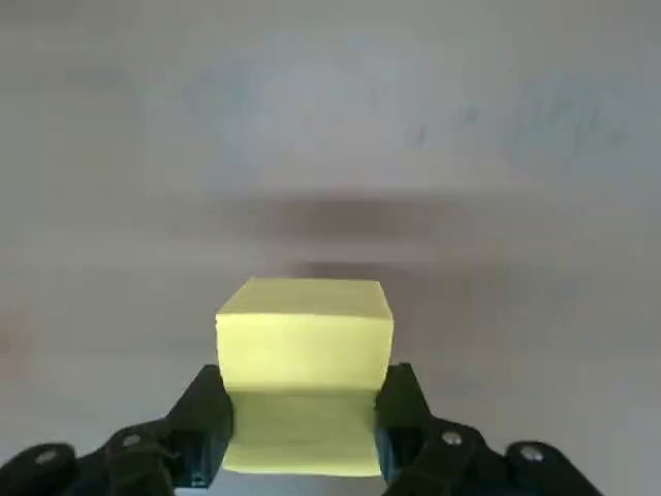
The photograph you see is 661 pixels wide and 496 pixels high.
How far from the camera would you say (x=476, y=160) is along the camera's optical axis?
0.841 feet

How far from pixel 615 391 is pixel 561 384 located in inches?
1.59

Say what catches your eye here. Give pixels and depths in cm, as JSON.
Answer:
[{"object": "bright yellow matte cube", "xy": [305, 350], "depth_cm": 12.5}]

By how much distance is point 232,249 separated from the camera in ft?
0.90

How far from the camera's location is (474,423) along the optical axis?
0.30 metres

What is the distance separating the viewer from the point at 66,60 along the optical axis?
0.813ft

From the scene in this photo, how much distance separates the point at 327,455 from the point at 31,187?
268 millimetres

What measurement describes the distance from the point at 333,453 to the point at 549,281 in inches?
8.42

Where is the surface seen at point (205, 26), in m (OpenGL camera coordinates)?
(-0.079, 0.138, -0.242)

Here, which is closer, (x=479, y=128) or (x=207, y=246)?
(x=479, y=128)

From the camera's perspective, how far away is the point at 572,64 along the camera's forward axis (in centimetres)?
24.2

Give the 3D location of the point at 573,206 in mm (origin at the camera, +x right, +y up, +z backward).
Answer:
(158, 30, -262)

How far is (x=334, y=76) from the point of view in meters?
0.25

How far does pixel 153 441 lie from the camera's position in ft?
0.31

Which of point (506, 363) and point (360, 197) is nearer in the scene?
point (360, 197)

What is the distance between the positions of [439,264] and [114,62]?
246 millimetres

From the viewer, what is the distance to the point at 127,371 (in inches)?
11.68
